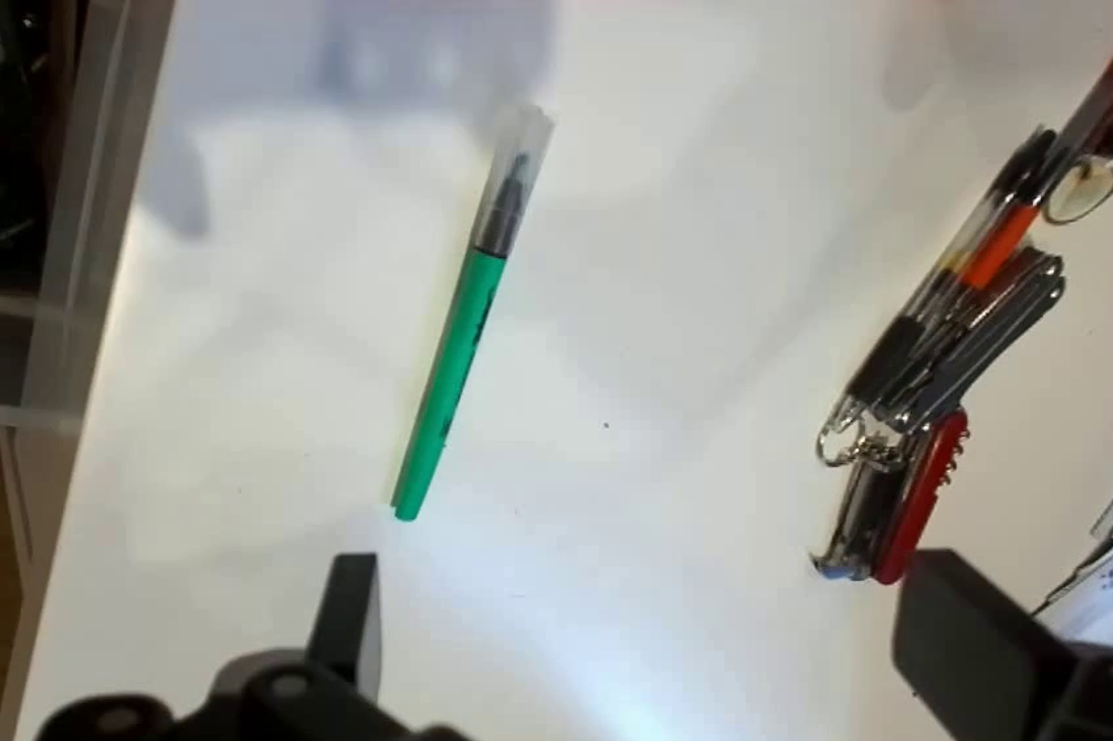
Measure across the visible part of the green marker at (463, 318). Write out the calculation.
Physical size ≈ 14.5 cm
Endpoints: (397, 518), (535, 107)
Apparent size = √((535 - 397)² + (518 - 107)²) = 434 px
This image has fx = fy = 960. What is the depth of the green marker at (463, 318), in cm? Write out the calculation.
Distance from the camera = focal length × physical size / apparent size = 960 × 14.5 / 434 = 32.1 cm
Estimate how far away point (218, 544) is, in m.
0.324
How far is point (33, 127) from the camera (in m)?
0.524
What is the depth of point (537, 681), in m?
0.433
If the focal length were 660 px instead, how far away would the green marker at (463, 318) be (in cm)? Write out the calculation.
Distance from the camera = focal length × physical size / apparent size = 660 × 14.5 / 434 = 22.1 cm
